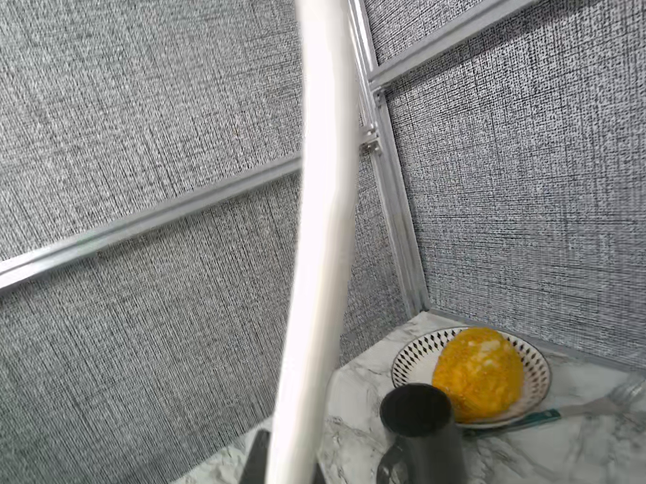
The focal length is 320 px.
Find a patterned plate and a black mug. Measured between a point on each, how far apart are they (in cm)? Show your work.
Patterned plate: at (416, 358), depth ~ 56.7 cm
Black mug: at (416, 410), depth ~ 39.5 cm
Difference across the image ~ 7.3 cm
Depth difference = 56.7 - 39.5 = 17.2 cm
Distance = sqrt(difference across the image**2 + depth difference**2) = sqrt(7.3**2 + 17.2**2) = 18.7 cm
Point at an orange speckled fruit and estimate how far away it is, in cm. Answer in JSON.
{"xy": [480, 366], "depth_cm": 42.8}
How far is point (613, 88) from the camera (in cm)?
38.2
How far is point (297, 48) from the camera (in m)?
0.608
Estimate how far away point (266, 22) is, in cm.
58.0
